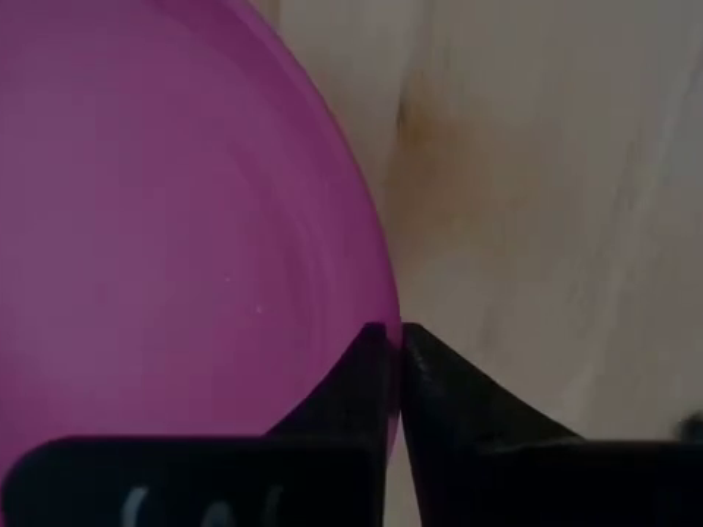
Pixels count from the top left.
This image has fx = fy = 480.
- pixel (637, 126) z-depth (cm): 15
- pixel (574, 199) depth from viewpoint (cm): 16
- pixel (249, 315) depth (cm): 15
